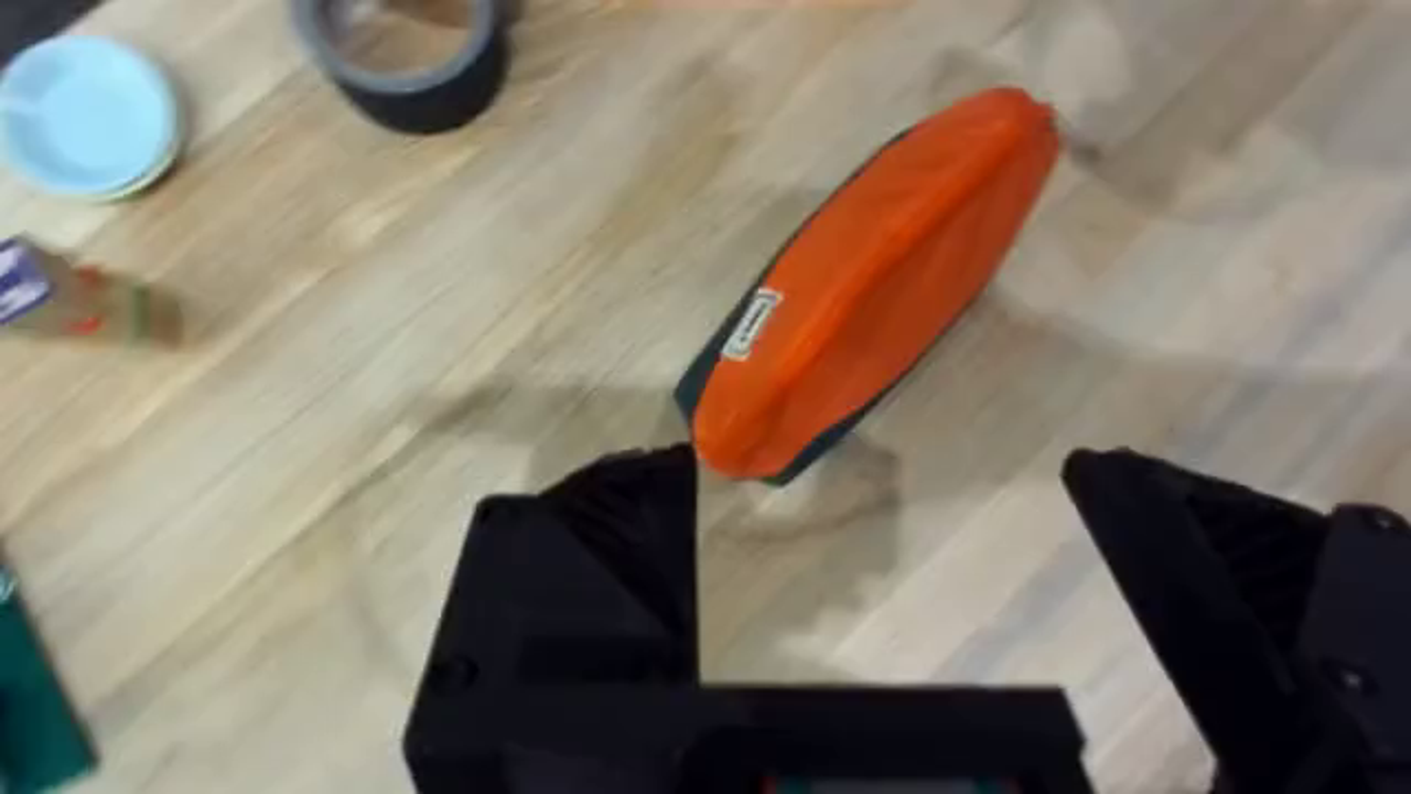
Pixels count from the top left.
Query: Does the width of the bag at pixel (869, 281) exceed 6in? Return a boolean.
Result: false
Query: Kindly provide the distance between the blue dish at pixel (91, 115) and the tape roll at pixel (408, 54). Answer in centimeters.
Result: approx. 15.4cm
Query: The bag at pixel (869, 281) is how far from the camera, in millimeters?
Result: approx. 339mm
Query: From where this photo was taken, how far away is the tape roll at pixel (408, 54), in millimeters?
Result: approx. 420mm
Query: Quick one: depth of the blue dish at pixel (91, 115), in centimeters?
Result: approx. 39.2cm
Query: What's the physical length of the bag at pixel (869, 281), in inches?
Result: approx. 8.8in
